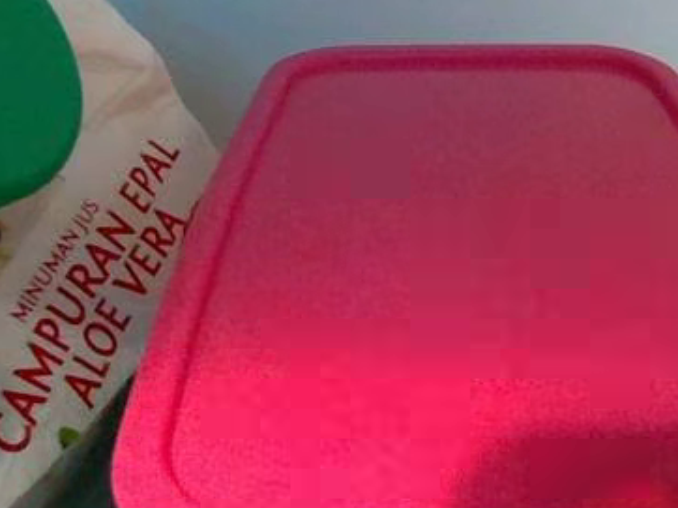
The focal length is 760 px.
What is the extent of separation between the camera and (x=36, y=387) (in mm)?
80

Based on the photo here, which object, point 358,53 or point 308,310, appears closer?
point 308,310

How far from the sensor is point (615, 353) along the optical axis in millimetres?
59

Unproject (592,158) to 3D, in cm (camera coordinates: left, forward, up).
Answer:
(-2.7, 7.8, 1.0)

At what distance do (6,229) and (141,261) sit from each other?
0.015 metres

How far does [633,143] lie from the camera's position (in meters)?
0.080

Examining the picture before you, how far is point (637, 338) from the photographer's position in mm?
60

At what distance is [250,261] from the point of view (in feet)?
0.230

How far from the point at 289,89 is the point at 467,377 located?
0.051 metres

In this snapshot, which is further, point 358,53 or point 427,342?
point 358,53

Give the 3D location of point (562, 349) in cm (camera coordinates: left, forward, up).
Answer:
(-1.8, 6.0, -0.8)

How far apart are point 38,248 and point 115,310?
1.0 cm

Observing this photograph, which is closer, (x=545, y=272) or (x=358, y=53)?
(x=545, y=272)

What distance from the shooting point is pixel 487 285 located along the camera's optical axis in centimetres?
6.5

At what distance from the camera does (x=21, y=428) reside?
7.8cm

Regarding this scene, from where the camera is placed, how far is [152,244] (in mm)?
94

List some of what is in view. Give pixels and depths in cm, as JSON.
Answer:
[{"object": "pink-red lid", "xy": [530, 338], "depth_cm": 6.1}]

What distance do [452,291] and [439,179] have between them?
0.016 m
